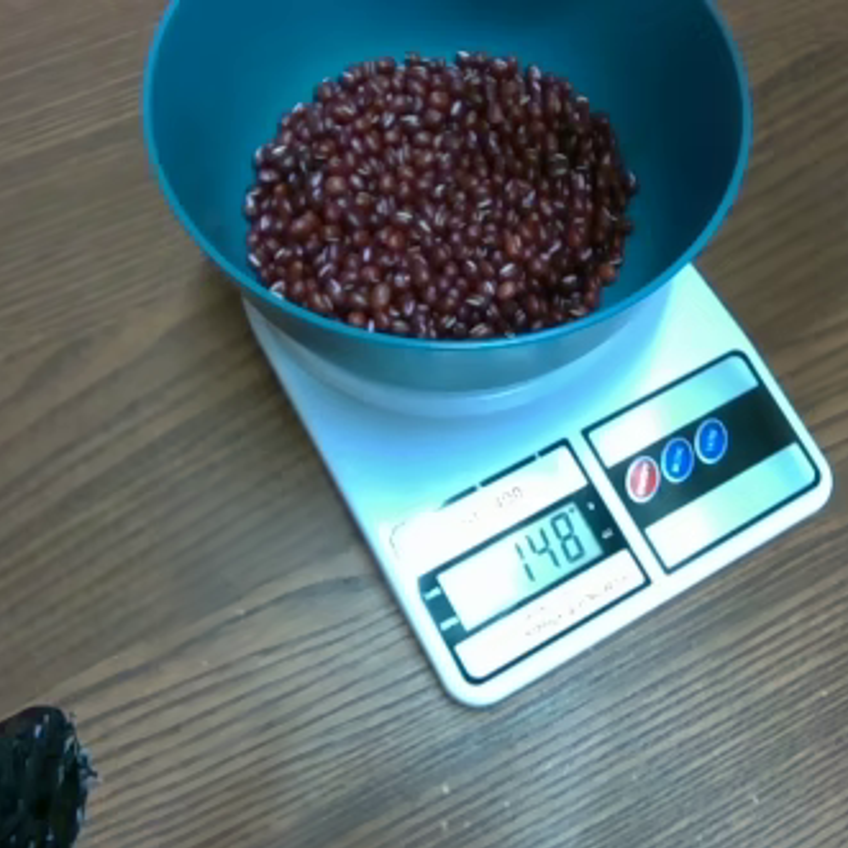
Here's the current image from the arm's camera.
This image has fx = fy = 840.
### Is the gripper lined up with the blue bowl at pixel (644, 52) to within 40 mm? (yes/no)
no

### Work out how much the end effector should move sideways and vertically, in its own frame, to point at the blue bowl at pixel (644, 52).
51 mm to the right, then 74 mm up

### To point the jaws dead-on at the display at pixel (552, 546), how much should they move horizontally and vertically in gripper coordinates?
20 mm to the right, then 70 mm down

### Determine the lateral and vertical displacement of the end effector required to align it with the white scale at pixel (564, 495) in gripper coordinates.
25 mm to the right, then 57 mm down

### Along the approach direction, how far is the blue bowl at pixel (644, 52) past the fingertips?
~231 mm

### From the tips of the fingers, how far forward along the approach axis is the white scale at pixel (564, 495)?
~171 mm

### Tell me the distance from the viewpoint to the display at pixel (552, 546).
~269 mm

